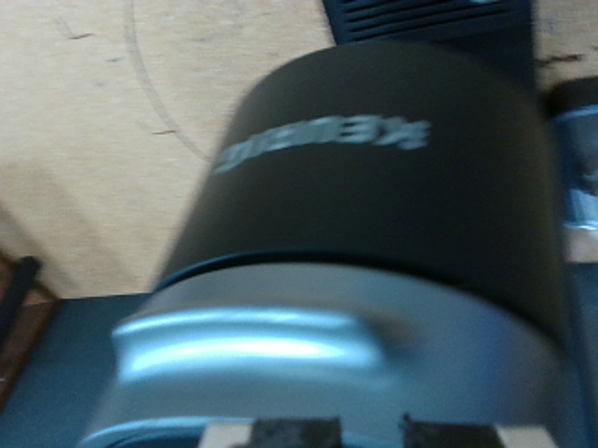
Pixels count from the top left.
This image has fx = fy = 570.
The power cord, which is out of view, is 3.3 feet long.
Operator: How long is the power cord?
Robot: 3.3 feet
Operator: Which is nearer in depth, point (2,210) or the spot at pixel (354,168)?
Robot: The spot at pixel (354,168).
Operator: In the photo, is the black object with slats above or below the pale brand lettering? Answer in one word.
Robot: Above
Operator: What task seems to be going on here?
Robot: The gripper seems to be reaching towards a Keurig coffee maker, perhaps to work its silver handle.
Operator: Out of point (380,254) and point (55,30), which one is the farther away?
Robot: Point (55,30).
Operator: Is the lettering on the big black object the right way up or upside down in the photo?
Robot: The lettering is upside down.
